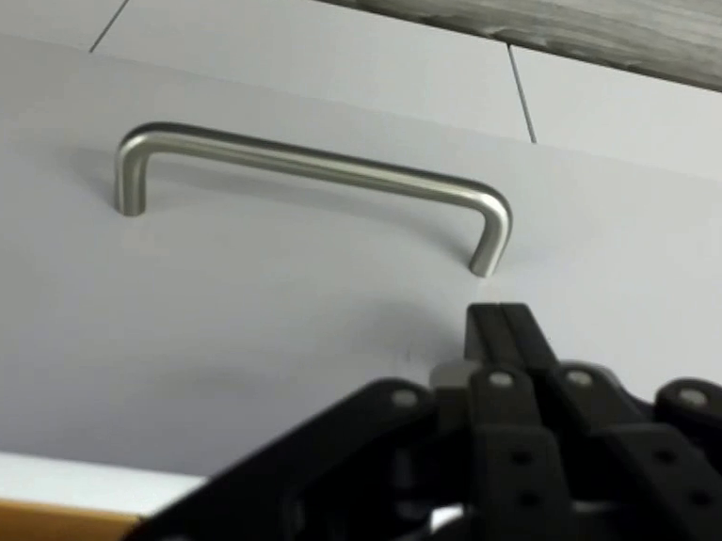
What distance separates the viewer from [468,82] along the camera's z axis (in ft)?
2.32

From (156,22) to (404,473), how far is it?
0.66 meters

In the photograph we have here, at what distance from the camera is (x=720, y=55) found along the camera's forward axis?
885 mm

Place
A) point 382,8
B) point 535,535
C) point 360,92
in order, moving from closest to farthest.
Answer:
point 535,535
point 360,92
point 382,8

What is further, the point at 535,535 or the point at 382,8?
the point at 382,8

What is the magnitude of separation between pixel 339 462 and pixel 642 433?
0.04 m

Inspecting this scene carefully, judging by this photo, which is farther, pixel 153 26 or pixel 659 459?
pixel 153 26

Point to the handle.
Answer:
[318,163]

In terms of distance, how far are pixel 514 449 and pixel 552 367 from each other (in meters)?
0.04

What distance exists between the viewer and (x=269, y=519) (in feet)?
0.30

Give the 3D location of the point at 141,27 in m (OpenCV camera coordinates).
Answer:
(-0.211, -0.233, 0.667)

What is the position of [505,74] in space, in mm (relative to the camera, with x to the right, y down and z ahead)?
(157, -212, 745)

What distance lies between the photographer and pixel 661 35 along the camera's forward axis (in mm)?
870

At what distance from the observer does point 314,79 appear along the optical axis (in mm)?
654

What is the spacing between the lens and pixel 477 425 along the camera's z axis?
0.11m

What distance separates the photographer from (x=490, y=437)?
0.336 feet

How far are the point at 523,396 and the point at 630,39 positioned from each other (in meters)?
0.87

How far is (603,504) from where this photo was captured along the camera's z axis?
101mm
